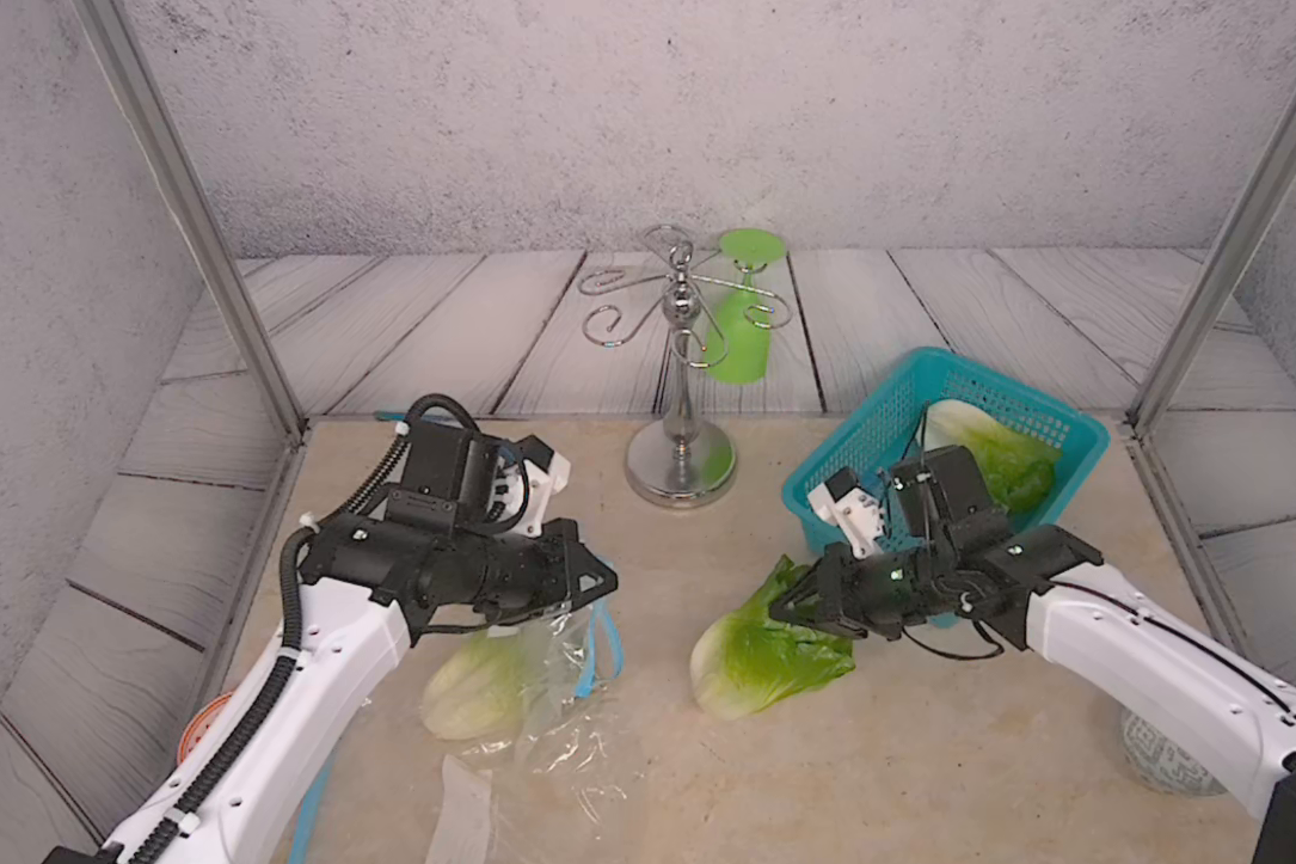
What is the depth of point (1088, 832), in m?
0.876
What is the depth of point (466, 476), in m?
0.624
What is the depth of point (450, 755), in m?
0.905
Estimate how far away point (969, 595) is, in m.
0.620
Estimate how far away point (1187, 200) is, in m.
1.031
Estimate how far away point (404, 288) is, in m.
1.116
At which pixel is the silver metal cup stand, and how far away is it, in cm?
(689, 316), 97.6 cm
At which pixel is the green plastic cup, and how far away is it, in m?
(738, 332), 1.083 m
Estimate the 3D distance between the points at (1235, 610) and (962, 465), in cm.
63.8
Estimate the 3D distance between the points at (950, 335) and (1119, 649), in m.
0.708
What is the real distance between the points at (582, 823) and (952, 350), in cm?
75.9
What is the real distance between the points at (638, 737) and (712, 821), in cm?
11.5
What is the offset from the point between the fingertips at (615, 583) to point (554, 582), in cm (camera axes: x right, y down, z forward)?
-4.0, -1.1, -9.5
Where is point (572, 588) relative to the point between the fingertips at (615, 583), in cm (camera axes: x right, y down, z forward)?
-2.5, -0.8, -10.7
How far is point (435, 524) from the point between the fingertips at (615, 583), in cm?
21.2
